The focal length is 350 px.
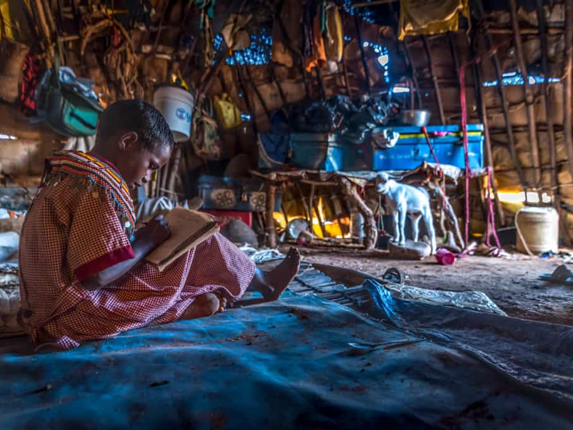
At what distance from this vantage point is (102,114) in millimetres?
1312

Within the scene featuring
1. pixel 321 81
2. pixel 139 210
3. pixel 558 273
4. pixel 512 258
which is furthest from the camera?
pixel 321 81

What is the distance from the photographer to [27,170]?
195 inches

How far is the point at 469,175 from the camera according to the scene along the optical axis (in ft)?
19.7

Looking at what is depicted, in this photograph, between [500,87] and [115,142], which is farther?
[500,87]

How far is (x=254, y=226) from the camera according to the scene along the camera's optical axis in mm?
7784

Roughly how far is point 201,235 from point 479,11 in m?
7.08

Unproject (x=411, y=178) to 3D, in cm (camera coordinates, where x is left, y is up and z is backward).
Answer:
(-220, 63, -599)

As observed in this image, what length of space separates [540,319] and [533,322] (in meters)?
1.24

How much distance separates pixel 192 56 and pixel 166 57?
0.67 metres

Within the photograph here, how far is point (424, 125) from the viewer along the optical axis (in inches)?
260

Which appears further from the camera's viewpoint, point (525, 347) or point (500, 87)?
point (500, 87)

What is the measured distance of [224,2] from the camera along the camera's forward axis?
6.04m

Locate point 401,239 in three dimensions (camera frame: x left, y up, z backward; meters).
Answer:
(-1.92, -0.41, -5.66)

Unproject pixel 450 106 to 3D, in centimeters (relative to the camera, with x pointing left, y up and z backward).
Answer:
(-362, 239, -747)

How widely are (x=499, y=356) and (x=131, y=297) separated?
129cm

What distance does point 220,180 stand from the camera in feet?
24.1

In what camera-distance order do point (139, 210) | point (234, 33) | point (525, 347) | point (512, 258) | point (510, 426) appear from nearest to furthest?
point (510, 426) < point (525, 347) < point (139, 210) < point (512, 258) < point (234, 33)

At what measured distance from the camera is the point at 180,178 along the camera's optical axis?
7997 millimetres

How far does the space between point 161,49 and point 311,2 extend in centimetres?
285

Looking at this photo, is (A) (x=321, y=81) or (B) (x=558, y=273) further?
(A) (x=321, y=81)

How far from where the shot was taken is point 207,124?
758cm

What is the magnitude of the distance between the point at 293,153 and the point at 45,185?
6109mm
